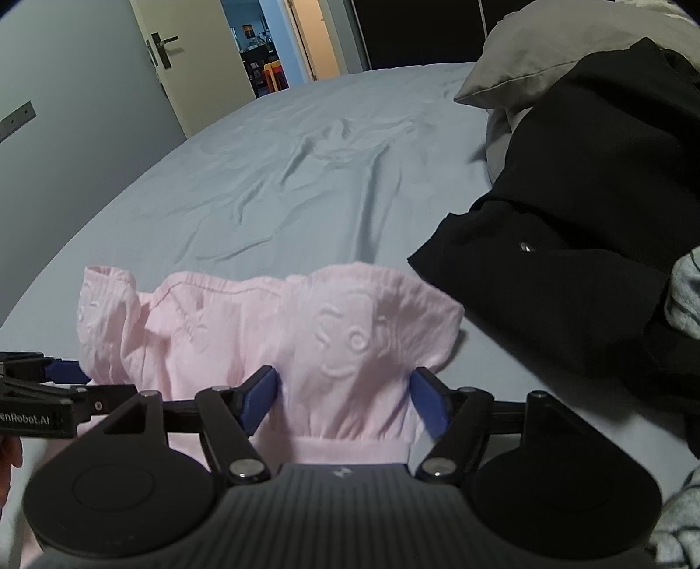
- What is the distance between the camera and point (361, 132)? Answer in millimetres.
- ~446 mm
- please estimate depth for point (566, 260)
Answer in millimetres.
- ~137 mm
- Let me check the distance from point (186, 225) to point (531, 321). Answer in millimetres.
- ~383 mm
- How far apart are point (327, 442) and point (361, 132) in real space, point to point? Answer in millimetres.
- ~442 mm
- Which object, point (327, 442) or point (120, 370), has more distance to the camera?
- point (120, 370)
- Who's farther from the camera here, point (146, 416) or point (531, 321)?
- point (531, 321)
- Depth reading at point (186, 225)? Answer in millimetres.
- ~369 mm
